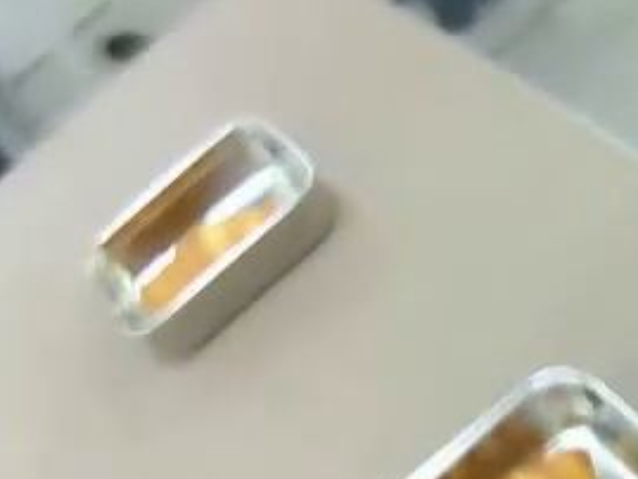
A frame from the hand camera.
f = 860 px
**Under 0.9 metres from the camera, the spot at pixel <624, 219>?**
yep

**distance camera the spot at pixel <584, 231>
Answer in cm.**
approx. 54.5 centimetres

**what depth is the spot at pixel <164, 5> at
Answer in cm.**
approx. 318.9 centimetres

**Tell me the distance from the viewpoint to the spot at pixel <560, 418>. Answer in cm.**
approx. 46.9 centimetres

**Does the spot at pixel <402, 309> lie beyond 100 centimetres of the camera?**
nope

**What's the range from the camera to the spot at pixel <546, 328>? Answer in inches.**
approx. 20.4 inches

